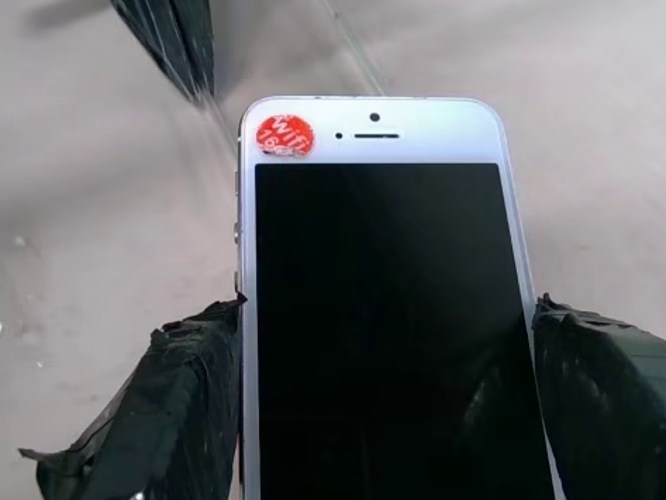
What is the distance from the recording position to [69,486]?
0.057 metres

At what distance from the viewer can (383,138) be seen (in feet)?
0.392

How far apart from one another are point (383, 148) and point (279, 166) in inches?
0.88

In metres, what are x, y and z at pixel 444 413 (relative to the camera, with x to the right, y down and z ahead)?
(0.019, 0.028, 0.093)

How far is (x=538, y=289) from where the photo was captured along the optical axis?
0.166m

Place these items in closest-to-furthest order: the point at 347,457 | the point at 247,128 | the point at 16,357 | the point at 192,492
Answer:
the point at 192,492 → the point at 347,457 → the point at 247,128 → the point at 16,357

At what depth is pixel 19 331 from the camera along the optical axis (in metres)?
0.159

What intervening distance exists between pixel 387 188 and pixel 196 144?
0.309ft

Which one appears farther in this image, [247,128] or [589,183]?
[589,183]

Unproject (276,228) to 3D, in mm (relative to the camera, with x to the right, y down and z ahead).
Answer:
(-11, -4, 109)

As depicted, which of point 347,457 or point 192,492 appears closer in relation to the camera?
point 192,492

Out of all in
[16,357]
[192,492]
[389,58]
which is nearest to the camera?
[192,492]

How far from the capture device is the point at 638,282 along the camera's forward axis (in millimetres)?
164

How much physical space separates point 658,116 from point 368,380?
0.155 metres

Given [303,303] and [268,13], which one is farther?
[268,13]

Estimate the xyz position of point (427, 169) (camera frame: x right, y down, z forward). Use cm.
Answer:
(2.0, -1.7, 11.7)

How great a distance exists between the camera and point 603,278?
165mm

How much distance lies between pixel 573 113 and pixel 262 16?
0.116 m

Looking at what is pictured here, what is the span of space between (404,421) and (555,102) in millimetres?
142

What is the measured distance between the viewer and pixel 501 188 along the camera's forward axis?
0.116 metres

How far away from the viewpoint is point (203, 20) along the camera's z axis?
0.196 meters

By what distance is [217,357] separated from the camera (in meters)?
0.080

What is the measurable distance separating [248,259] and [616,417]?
0.067m
